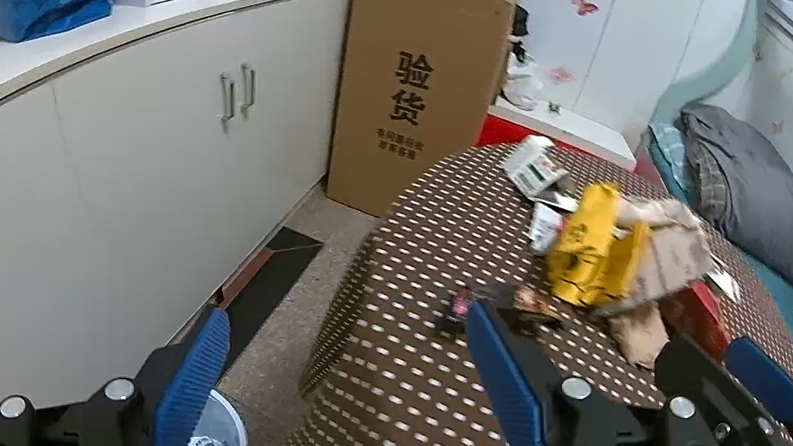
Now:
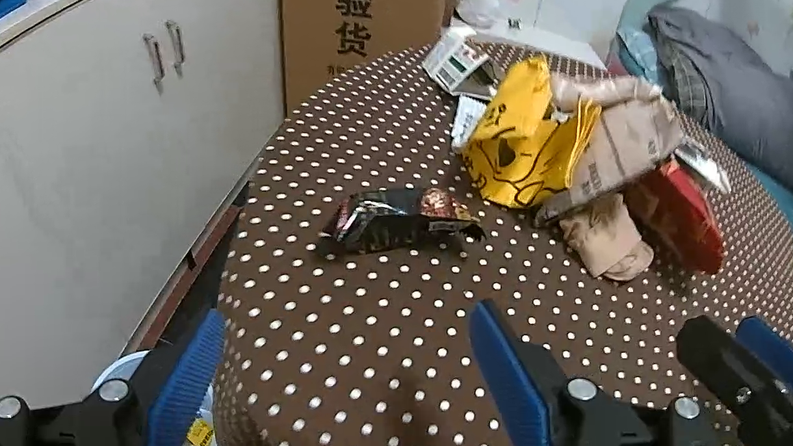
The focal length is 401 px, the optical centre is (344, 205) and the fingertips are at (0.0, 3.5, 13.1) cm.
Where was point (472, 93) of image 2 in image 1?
[548, 201]
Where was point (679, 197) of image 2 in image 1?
[701, 307]
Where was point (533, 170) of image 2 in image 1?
[594, 275]
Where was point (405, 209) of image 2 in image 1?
[501, 301]
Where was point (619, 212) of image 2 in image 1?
[654, 315]
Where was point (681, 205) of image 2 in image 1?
[701, 313]
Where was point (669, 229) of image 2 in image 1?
[688, 329]
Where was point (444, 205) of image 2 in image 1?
[533, 302]
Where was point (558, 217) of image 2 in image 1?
[608, 316]
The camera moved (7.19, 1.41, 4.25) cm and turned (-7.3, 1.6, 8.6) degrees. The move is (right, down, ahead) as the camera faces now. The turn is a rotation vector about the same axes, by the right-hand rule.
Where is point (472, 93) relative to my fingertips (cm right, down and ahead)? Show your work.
Match in image 1: (548, 201)
Lens distortion: too large to triangulate
Depth ≈ 31.4 cm
Right of the camera ≈ 10.6 cm
Down from the camera ≈ -9.3 cm
From the fingertips = (right, down, depth) - fingertips = (10.6, -9.3, 31.4) - (0.0, 3.5, 13.1) = (10.6, -12.8, 18.3) cm
Between the fingers? no
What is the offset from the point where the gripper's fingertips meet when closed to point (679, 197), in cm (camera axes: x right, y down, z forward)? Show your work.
Match in image 1: (701, 307)
Lens distortion: too large to triangulate
Depth ≈ 18.3 cm
Right of the camera ≈ 20.7 cm
Down from the camera ≈ -0.5 cm
From the fingertips = (right, down, depth) - fingertips = (20.7, -0.5, 18.3) - (0.0, 3.5, 13.1) = (20.7, -4.0, 5.2) cm
Between the fingers? no
